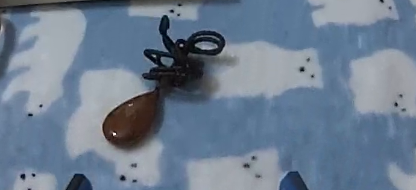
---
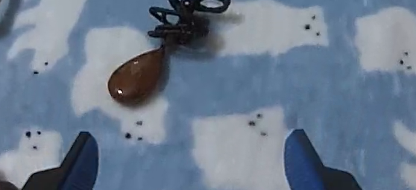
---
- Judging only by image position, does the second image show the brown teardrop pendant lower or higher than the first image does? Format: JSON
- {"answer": "higher"}
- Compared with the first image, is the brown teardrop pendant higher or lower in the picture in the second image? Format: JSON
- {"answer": "higher"}
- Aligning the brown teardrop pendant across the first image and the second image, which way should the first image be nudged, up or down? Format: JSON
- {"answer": "up"}
